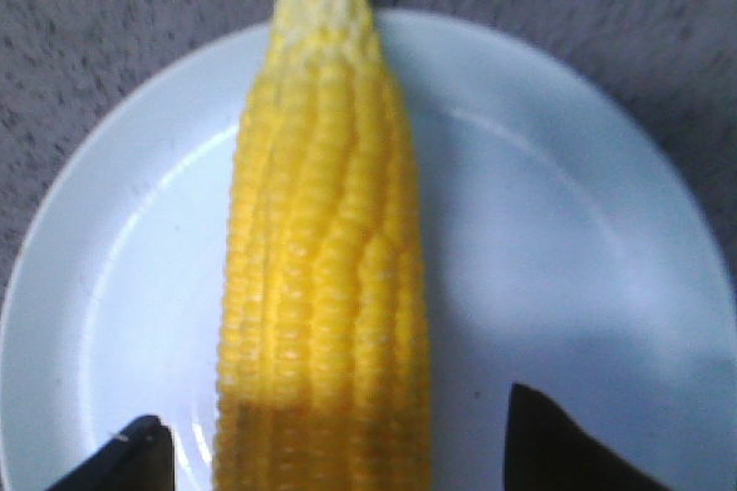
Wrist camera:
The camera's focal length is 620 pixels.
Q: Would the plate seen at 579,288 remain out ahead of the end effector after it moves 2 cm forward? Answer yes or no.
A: Yes
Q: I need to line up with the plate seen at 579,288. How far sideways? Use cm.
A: Approximately 5.7 cm to the right.
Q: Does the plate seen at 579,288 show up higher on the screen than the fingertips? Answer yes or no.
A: Yes.
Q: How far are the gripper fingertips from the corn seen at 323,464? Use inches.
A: Around 0.2 in, I'd say.
